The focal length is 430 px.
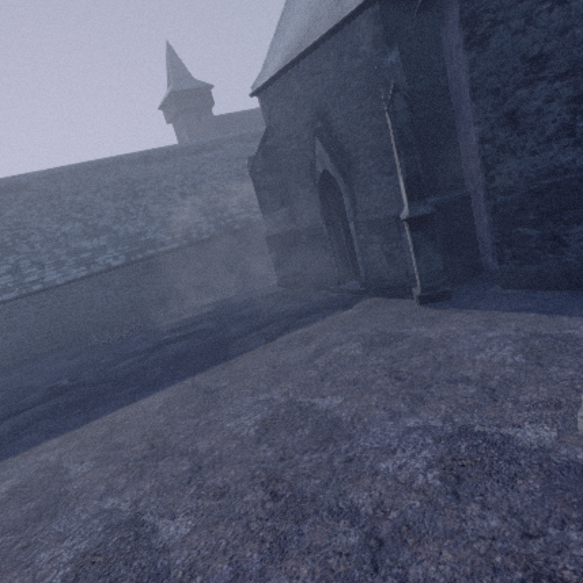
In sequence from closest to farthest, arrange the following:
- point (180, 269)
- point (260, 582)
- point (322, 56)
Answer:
1. point (260, 582)
2. point (322, 56)
3. point (180, 269)

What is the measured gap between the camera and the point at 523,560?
12.2ft

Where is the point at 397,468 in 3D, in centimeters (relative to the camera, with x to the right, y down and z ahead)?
(135, 226, 540)

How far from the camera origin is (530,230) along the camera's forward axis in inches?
394

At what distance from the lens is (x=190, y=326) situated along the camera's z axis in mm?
17017

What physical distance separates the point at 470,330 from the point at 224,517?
6239 mm

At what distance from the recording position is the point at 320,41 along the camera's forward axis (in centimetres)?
1302

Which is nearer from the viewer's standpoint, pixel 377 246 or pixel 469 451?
pixel 469 451

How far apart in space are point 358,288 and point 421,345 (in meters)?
5.74

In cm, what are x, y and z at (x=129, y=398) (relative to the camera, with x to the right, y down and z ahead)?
(-407, 272, 1076)

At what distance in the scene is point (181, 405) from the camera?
30.8 feet

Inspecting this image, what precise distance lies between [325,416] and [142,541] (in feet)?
10.8

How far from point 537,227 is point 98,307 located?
1931 centimetres

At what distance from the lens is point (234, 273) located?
2511cm

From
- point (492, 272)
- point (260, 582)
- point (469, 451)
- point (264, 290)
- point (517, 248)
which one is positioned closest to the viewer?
point (260, 582)

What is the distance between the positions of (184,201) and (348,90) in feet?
50.2

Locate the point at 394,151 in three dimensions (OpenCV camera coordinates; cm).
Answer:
(264, -354, 1142)

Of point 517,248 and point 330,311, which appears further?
point 330,311

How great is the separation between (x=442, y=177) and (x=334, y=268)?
484 cm

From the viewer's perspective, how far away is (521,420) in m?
5.68

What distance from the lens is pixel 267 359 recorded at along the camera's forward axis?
10.8 metres

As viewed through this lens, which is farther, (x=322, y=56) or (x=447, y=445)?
(x=322, y=56)

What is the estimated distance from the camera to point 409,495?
16.0ft
